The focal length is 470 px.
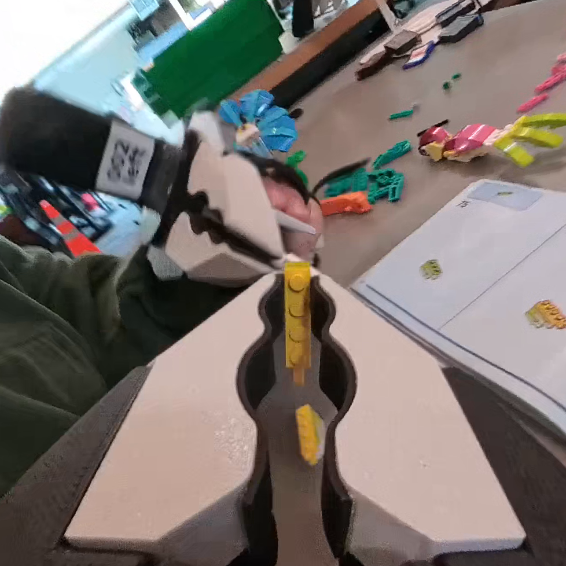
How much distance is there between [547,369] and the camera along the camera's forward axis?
0.186 m

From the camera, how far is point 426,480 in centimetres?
6.9

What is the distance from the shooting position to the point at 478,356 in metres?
0.217

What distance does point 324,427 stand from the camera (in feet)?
0.812

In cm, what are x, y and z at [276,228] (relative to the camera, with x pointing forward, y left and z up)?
(18.6, 0.2, 2.0)

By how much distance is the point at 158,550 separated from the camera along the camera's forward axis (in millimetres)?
61

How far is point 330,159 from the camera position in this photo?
583 mm

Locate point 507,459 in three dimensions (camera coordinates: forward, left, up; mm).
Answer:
(72, -37, -29)

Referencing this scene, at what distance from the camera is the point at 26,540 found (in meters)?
0.063

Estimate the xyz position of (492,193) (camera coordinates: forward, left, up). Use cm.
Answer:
(32.3, -14.6, 5.9)

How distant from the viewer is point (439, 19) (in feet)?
2.354

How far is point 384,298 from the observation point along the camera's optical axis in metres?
0.302
